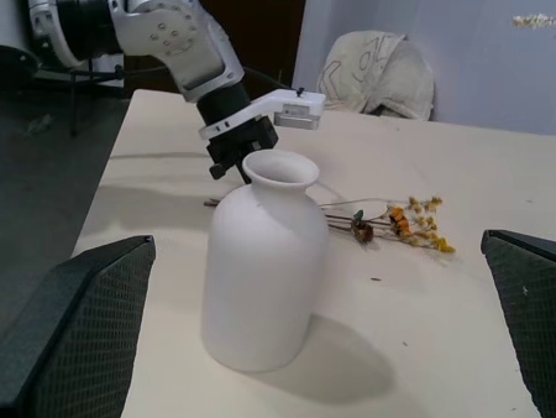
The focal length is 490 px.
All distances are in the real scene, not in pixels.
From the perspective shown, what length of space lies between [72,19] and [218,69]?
4.59 inches

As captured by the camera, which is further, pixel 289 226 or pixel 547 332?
pixel 289 226

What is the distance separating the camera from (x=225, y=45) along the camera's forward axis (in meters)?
0.412

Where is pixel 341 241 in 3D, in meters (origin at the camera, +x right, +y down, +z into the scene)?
(0.060, 0.031, 0.460)

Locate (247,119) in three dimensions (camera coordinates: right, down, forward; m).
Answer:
(-0.026, -0.078, 0.425)

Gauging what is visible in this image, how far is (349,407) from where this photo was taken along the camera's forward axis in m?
0.306

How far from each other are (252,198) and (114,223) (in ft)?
0.688

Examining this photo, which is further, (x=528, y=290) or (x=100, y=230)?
(x=100, y=230)

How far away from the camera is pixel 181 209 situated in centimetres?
47.0

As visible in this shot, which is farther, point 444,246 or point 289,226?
point 444,246

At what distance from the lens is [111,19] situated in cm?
37.2

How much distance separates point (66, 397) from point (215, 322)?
252mm

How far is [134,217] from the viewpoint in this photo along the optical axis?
1.472ft

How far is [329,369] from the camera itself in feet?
1.077

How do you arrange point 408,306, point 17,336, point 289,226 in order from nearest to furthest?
point 17,336 < point 289,226 < point 408,306

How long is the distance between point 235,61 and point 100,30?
0.110 m

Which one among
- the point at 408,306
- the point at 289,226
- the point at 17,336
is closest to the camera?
the point at 17,336

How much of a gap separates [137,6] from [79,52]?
0.200 ft

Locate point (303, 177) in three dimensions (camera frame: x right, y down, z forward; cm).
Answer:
(1.5, -1.8, 27.9)

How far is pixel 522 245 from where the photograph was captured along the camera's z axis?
0.088 m

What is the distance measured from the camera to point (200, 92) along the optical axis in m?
0.425

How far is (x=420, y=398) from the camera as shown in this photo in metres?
0.318

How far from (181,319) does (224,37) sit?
0.766 feet
